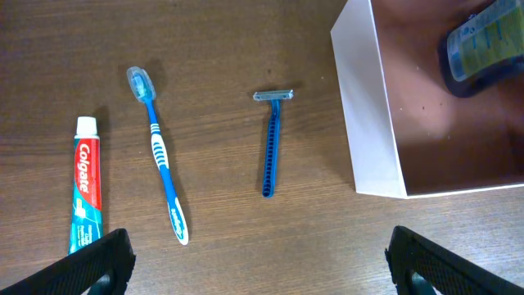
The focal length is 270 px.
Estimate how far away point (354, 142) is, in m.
0.273
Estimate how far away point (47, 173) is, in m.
0.277
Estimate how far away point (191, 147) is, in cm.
28.8
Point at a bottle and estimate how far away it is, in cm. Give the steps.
Location: (481, 48)
Endpoints: (471, 15), (501, 79)
Size in pixels = √((501 − 471)² + (79 − 15)²) = 71 px
Real size ≈ 7.2 cm
Distance = focal length × real size / size in pixels = 270 × 7.2 / 71 = 27.4 cm
